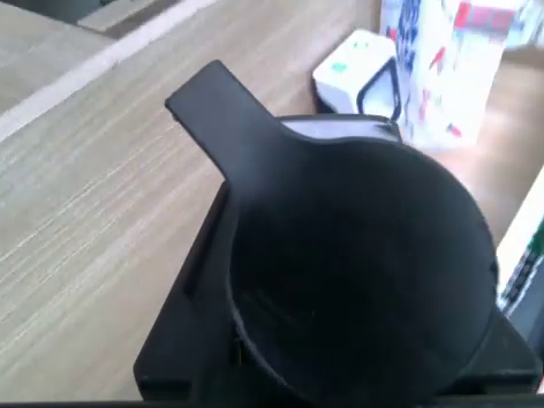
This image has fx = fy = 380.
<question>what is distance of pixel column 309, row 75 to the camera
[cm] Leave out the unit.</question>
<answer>41.3</answer>
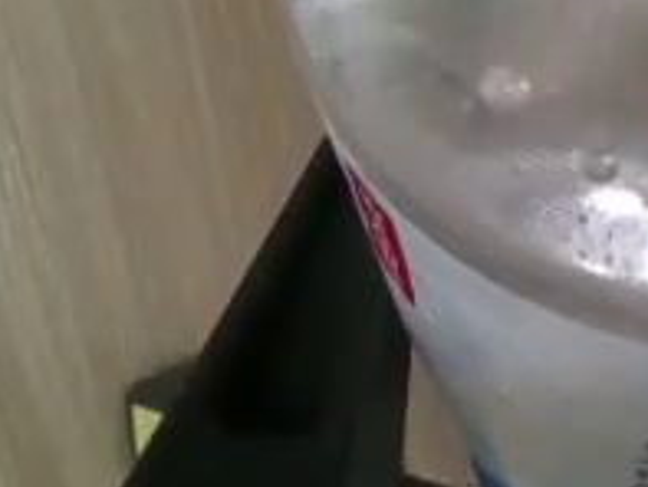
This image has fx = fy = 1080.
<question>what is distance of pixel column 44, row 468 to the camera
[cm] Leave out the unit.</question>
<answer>37.1</answer>
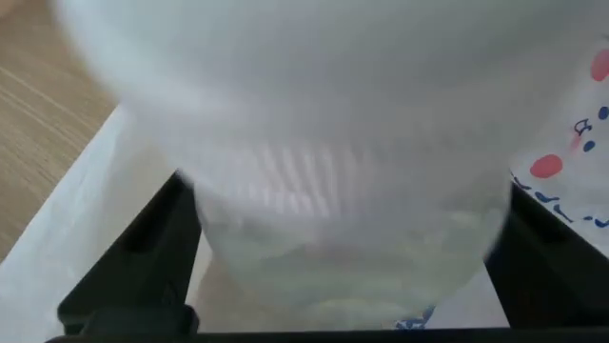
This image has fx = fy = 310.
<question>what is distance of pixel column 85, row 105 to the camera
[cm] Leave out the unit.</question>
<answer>27.0</answer>
